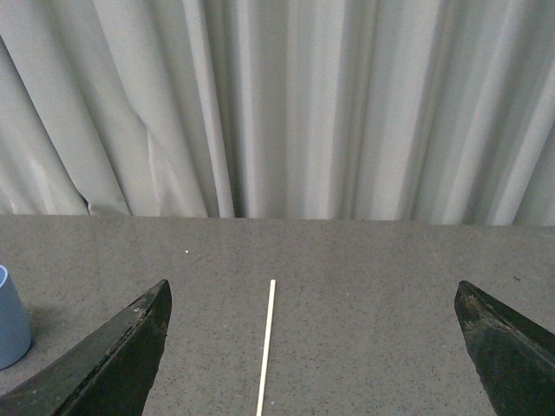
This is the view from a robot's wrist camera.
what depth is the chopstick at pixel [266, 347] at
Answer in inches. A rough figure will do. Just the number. 17
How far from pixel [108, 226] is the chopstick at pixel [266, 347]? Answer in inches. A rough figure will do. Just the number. 16
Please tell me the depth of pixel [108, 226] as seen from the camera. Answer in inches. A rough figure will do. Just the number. 26
